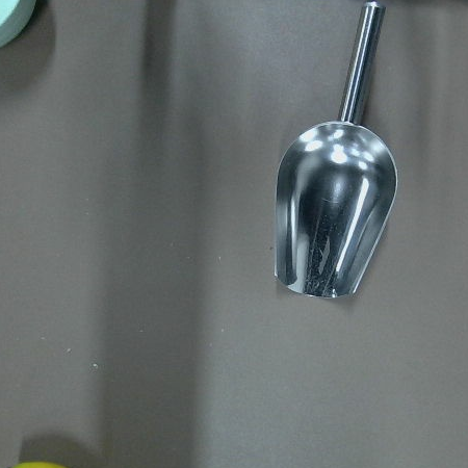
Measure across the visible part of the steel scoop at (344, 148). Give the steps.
Actual span ≈ 8.1 cm
Opposite edges: (289, 147), (389, 150)
Span in pixels = √((389 − 289)² + (150 − 147)²) = 100 px
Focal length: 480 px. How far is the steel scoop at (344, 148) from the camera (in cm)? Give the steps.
Depth = focal length × actual span ÷ span in pixels = 480 × 8.1 ÷ 100 = 38.9 cm
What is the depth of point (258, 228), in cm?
42.6
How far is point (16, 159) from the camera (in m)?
0.420
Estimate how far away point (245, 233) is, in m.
0.426
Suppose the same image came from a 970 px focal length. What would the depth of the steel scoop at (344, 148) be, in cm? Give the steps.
Depth = focal length × actual span ÷ span in pixels = 970 × 8.1 ÷ 100 = 78.6 cm
